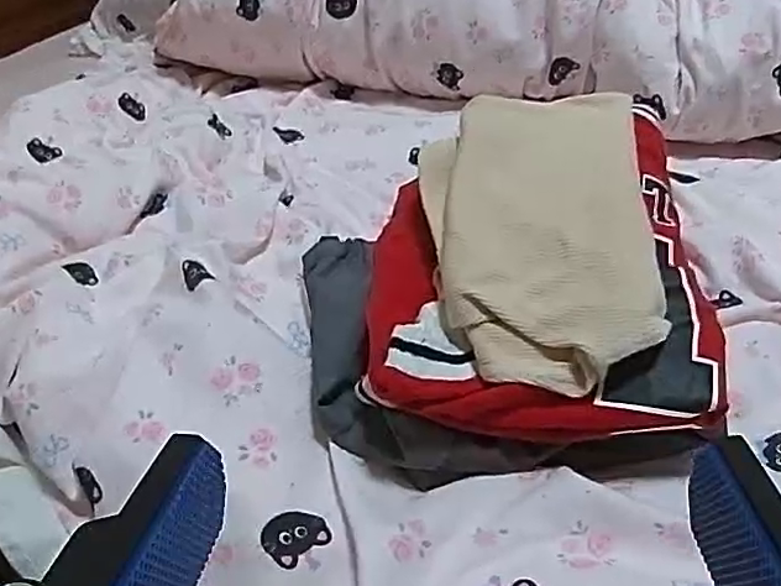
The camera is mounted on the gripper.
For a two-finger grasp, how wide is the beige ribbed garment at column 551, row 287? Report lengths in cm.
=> Approx. 11 cm
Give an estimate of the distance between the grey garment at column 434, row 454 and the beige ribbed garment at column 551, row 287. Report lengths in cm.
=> Approx. 10 cm
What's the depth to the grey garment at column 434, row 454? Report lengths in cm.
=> Approx. 35 cm
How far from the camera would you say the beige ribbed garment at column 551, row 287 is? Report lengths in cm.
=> Approx. 35 cm
